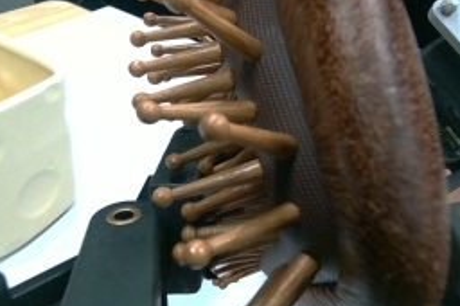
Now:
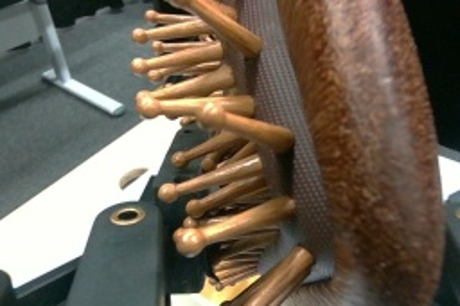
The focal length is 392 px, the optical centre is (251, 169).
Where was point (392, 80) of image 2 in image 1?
moved
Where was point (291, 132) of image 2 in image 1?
moved
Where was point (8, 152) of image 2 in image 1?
out of view
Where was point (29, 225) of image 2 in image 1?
out of view
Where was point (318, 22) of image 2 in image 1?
moved
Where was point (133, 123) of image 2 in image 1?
hidden
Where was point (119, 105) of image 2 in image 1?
out of view
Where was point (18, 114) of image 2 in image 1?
out of view
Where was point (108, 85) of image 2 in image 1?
out of view
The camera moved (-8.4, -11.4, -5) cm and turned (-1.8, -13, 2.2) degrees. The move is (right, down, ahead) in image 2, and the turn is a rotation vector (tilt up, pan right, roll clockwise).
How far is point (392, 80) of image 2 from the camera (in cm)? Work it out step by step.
Same point in image 1: it moved, so can't triangulate
Depth by eye ≈ 5.6 cm
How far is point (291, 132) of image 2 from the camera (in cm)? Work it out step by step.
Same point in image 1: it moved, so can't triangulate
Depth by eye ≈ 7.3 cm
